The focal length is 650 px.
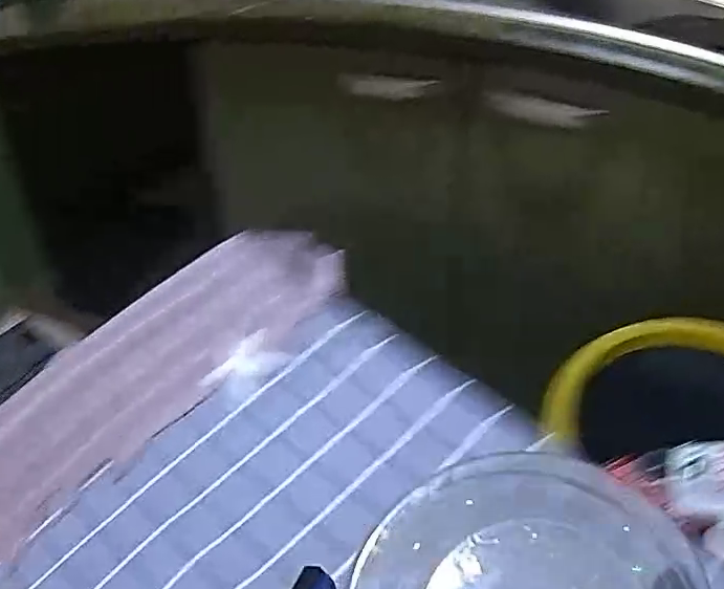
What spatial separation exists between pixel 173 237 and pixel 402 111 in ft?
1.733

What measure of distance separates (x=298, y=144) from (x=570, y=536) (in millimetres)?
780

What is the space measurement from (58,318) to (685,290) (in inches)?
56.82

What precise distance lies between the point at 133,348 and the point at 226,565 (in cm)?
14.7

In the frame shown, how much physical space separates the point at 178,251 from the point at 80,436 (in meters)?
0.808

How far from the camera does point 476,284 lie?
821 mm

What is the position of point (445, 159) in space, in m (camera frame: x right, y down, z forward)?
(0.091, -0.157, 0.731)

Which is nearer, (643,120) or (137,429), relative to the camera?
(137,429)

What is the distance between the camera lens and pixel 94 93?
0.960 meters

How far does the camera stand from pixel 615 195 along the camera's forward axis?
643 millimetres

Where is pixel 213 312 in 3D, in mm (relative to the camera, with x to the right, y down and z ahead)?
(-90, 9, 383)

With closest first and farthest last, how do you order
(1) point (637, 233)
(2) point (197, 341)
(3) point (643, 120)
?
(2) point (197, 341), (3) point (643, 120), (1) point (637, 233)

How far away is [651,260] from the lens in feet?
2.179

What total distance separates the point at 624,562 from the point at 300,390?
0.275 meters

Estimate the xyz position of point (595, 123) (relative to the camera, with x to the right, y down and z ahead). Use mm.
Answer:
(226, -181, 610)

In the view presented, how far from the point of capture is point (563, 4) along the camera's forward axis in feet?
2.332

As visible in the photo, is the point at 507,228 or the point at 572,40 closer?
the point at 572,40

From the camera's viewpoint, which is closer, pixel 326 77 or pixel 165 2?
pixel 326 77

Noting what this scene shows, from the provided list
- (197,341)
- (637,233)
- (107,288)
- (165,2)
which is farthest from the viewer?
(107,288)

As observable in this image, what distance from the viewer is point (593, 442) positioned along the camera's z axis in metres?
0.430

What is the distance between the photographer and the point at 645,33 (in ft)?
1.989

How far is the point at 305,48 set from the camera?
73.2 cm

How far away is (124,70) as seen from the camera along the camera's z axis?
0.898 meters
